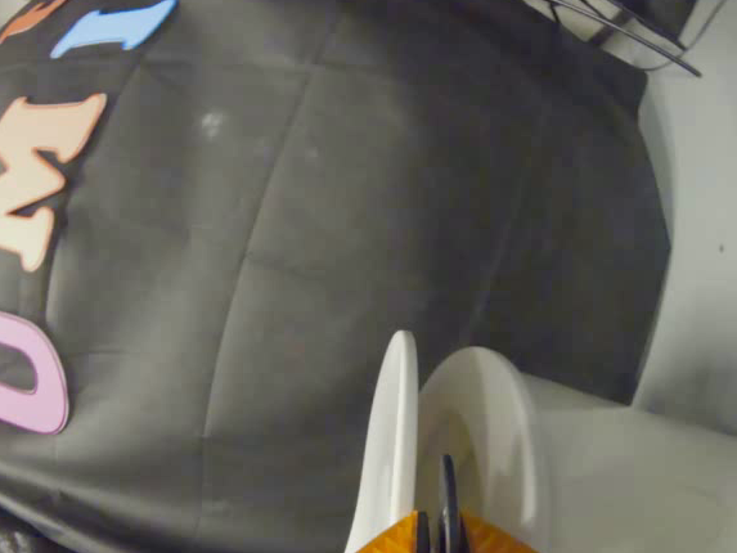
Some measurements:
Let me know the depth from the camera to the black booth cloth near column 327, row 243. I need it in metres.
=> 0.559 metres.
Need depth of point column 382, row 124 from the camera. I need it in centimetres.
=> 55.1 centimetres.
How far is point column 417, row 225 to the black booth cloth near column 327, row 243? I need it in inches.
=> 4.9 inches.
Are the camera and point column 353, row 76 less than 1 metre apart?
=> Yes.
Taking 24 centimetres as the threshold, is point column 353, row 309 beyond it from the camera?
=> Yes.
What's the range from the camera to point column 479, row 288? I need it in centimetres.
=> 55.3 centimetres.
